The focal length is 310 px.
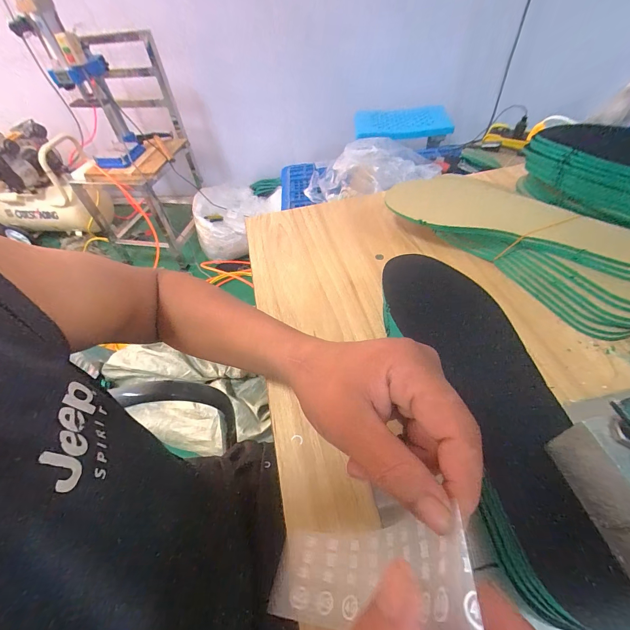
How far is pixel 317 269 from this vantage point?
0.399 m

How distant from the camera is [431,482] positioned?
0.424 ft

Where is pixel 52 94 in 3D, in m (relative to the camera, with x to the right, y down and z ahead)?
(-1.206, -1.013, 1.436)

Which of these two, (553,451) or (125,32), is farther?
(125,32)

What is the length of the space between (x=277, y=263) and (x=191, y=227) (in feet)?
4.434

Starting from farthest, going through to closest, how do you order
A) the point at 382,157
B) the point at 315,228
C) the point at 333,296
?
the point at 382,157
the point at 315,228
the point at 333,296

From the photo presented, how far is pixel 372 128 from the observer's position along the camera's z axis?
4.571 ft

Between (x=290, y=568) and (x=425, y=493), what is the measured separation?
12.4cm

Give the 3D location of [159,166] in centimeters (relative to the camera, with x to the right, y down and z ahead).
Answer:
(-63.6, -61.0, 127.9)

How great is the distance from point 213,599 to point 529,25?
1667 millimetres

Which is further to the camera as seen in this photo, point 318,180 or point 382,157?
point 318,180

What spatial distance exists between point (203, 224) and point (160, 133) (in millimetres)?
476

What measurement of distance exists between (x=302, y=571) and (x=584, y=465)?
169 mm

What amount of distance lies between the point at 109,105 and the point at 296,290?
1.375 m

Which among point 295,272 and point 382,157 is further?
point 382,157

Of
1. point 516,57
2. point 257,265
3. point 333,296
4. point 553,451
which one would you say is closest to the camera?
point 553,451

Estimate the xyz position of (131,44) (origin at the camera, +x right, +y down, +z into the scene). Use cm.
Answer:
(-71.6, -106.0, 122.3)

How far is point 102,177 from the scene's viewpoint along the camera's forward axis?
4.107 ft

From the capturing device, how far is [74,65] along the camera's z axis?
1059 mm

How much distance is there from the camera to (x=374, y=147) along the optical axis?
0.868 m

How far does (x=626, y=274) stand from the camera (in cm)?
30.2

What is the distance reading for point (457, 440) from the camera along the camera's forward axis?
130mm

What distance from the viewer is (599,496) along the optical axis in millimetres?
154
